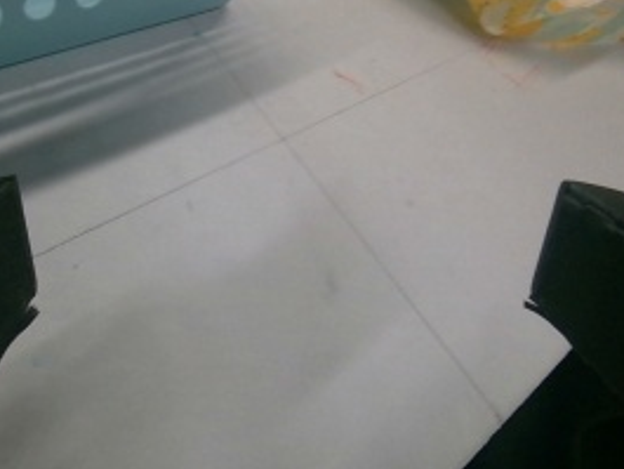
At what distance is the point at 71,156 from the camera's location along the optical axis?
0.14 m

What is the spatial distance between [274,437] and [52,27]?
130mm

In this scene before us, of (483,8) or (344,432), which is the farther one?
(483,8)

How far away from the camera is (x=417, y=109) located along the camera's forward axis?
20.4cm

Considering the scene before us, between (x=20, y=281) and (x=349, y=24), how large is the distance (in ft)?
0.57

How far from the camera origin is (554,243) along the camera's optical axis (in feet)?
0.28

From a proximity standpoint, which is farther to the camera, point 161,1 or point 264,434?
point 161,1

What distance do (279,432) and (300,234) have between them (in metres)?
0.06

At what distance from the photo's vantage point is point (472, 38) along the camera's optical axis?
0.779ft

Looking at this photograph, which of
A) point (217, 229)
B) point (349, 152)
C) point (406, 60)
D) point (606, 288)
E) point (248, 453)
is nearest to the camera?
point (606, 288)

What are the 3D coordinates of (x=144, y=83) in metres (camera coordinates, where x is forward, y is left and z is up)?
(0.161, 0.054, 0.049)

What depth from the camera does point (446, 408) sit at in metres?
0.15

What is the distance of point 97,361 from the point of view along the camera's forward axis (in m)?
0.12

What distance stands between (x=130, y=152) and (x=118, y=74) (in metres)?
0.03

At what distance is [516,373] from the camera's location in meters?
0.17

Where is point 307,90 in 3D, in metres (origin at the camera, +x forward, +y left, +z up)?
(0.186, 0.002, 0.052)

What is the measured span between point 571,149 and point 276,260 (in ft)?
0.48

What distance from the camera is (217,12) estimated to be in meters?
0.19

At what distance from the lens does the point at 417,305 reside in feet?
0.54

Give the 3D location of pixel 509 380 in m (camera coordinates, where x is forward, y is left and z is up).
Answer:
(0.163, -0.060, -0.045)

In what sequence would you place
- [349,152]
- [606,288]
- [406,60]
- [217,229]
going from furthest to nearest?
[406,60]
[349,152]
[217,229]
[606,288]

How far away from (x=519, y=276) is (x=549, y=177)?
0.05m

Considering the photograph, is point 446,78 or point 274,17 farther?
point 446,78
